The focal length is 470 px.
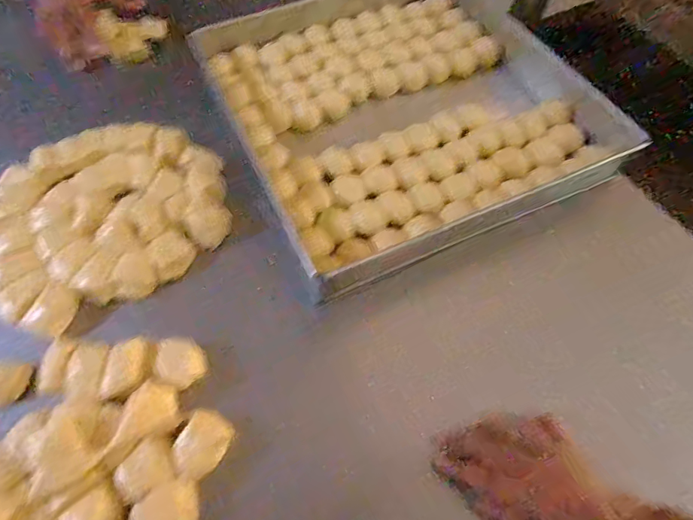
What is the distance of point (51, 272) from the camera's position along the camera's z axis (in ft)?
1.532

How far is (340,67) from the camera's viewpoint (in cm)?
63.8

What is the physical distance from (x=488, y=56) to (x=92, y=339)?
618 mm

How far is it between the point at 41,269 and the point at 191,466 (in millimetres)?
257

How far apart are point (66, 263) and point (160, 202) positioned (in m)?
0.113

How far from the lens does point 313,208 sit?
0.519 meters

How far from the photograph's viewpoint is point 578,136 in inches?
23.17

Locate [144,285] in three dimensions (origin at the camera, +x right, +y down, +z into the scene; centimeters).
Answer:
(-20.6, 2.5, 47.0)

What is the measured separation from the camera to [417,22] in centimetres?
68.2

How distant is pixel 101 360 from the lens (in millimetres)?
422

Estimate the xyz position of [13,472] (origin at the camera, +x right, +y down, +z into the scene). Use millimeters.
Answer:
(-264, 168, 368)

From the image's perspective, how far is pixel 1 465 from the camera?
37.2 centimetres

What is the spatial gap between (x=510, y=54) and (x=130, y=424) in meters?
0.641

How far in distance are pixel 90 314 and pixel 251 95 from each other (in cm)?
33.0

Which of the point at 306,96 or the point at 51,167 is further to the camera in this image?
the point at 306,96

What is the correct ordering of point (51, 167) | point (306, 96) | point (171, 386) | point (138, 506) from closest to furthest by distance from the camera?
point (138, 506), point (171, 386), point (51, 167), point (306, 96)

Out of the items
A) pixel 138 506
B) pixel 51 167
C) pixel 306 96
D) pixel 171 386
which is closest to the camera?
pixel 138 506

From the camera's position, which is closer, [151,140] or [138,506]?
[138,506]

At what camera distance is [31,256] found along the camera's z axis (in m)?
0.472

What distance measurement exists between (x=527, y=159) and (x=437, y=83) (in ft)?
0.548

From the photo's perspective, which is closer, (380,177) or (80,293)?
(80,293)

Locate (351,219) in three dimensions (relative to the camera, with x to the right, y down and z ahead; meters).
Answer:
(0.004, -0.046, 0.521)

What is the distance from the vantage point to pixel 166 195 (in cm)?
50.9
